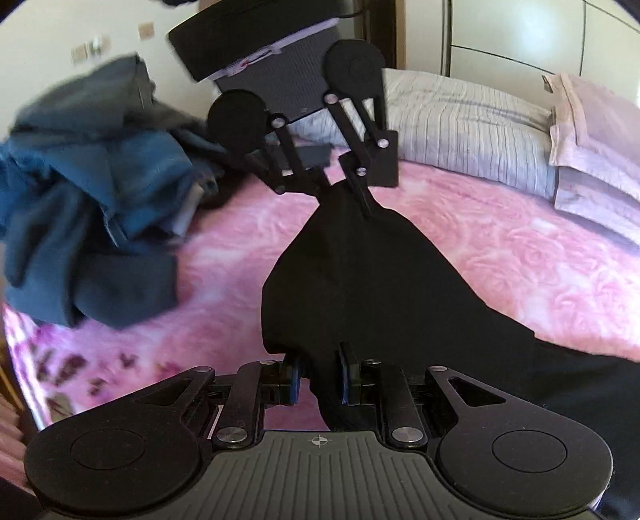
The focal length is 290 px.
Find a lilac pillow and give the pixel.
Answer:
(592, 152)

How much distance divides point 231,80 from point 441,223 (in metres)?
0.37

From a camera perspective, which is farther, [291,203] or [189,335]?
[291,203]

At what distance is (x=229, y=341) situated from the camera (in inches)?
12.83

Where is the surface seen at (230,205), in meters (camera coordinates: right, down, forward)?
(-0.152, -0.135, 0.526)

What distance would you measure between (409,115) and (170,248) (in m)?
0.55

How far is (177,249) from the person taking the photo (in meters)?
0.45

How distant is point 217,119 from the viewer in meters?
0.23

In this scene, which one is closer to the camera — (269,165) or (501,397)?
(501,397)

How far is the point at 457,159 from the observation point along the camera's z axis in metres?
0.54

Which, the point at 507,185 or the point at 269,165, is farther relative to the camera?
the point at 507,185

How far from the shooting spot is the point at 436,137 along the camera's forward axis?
53.7cm

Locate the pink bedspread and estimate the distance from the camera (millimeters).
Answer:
(500,256), 386 millimeters

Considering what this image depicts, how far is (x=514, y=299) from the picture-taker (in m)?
0.33

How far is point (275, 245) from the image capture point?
0.44m

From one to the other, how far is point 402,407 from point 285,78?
23.8cm

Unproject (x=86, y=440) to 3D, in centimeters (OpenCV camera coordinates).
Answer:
(-5.0, 3.6, 4.5)

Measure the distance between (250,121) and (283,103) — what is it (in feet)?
0.11

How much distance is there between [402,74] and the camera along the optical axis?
0.72m
